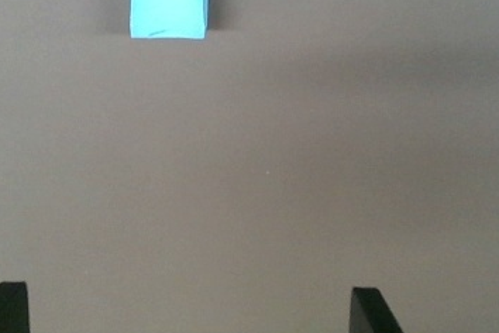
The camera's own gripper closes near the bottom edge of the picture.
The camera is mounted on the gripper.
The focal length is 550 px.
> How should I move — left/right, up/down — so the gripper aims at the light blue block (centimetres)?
3.5 centimeters to the left, 12.1 centimeters up
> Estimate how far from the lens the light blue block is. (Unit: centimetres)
44.1 centimeters
